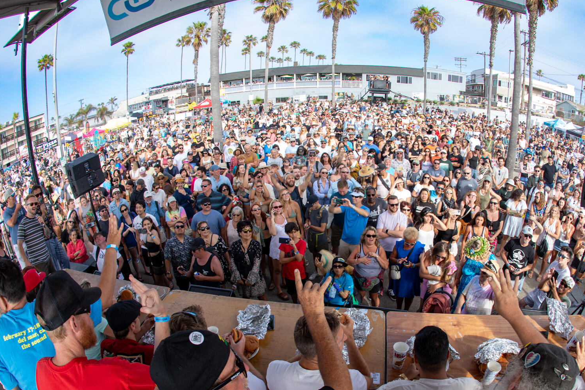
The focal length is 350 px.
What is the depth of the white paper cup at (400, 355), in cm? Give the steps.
Edge pixels: (400, 341), (399, 369)
Actual size ≈ 23.0 cm
Size in pixels = sqrt((400 - 399)^2 + (369 - 341)^2) = 28 px
Depth = focal length * actual size / size in pixels = 350 * 23.0 / 28 = 287.5 cm
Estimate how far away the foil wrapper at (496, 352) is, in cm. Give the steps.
Edge pixels: (474, 357), (517, 342)
Actual size ≈ 37.0 cm
Size in pixels = sqrt((517 - 474)^2 + (357 - 342)^2) = 46 px
Depth = focal length * actual size / size in pixels = 350 * 37.0 / 46 = 281.5 cm
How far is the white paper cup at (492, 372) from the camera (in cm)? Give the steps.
Edge pixels: (495, 360), (487, 385)
Actual size ≈ 17.9 cm
Size in pixels = sqrt((495 - 487)^2 + (385 - 360)^2) = 26 px
Depth = focal length * actual size / size in pixels = 350 * 17.9 / 26 = 241.0 cm
